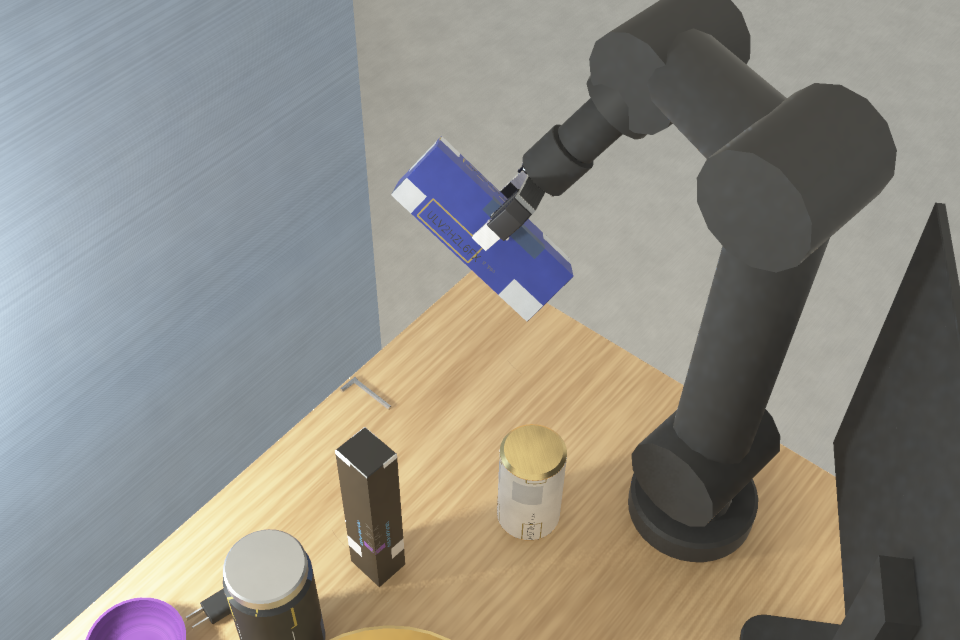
Question: Could you work out the distance between the spot at 455,206 and the spot at 663,533? (Unit: centimeters)
Answer: 39.1 centimetres

Question: Estimate the camera's range to the hex key seen at 366,390. (Unit: centimeters)
Answer: 132.0 centimetres

Question: How far into the scene is the can seen at 531,481, counting from the camera? (Unit: centimeters)
Answer: 111.2 centimetres

Question: Assess if the box seen at 464,211 is at a larger distance from the camera than the jar seen at 272,588. Reply YES or NO.
Answer: YES

Question: Can you tell if the spot at 420,457 is closer to the camera than the spot at 513,86? Reply YES or NO.
Answer: YES

Question: Determine whether the spot at 903,569 or the spot at 663,533 is closer to the camera.
Answer: the spot at 903,569

